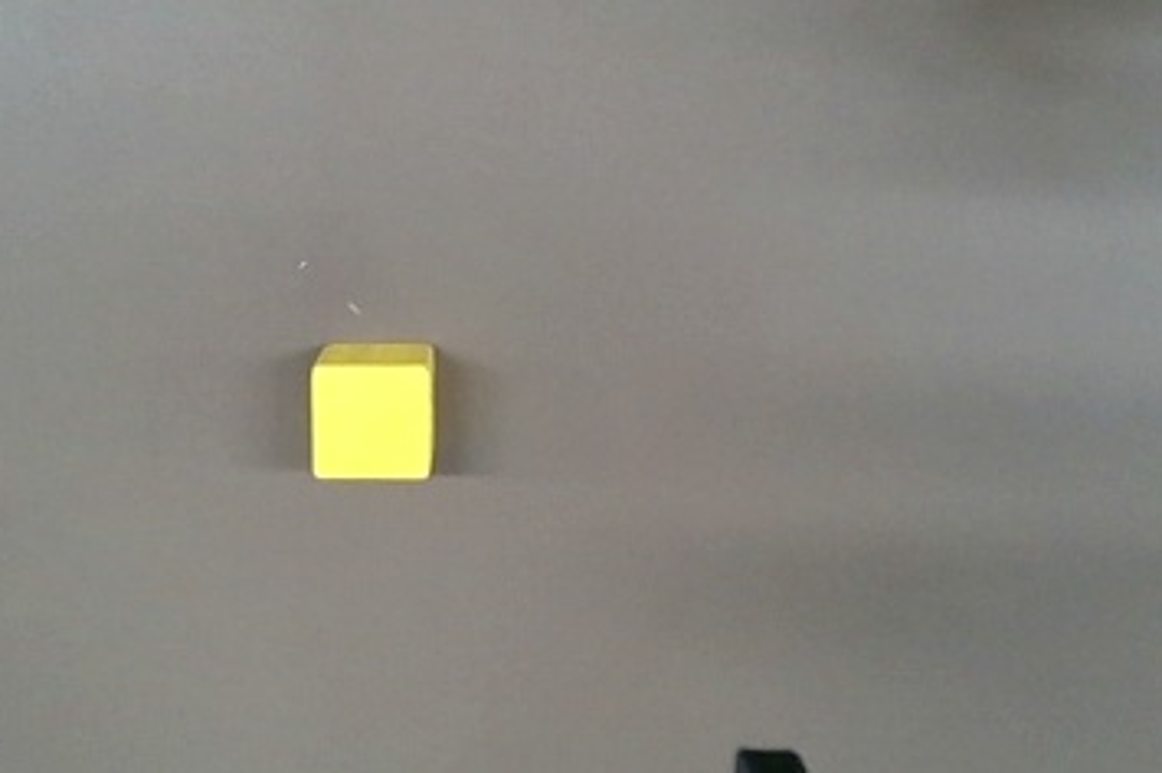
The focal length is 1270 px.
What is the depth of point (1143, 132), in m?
0.553
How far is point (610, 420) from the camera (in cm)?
58.0
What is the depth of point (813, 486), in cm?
58.3
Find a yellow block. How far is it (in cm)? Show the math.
Location: (374, 417)
Edge pixels: (373, 342), (373, 479)
Size in pixels = 479 - 342 = 137 px
True size ≈ 6.0 cm
Distance from the camera = focal length · true size / size in pixels = 1270 · 6.0 / 137 = 55.6 cm
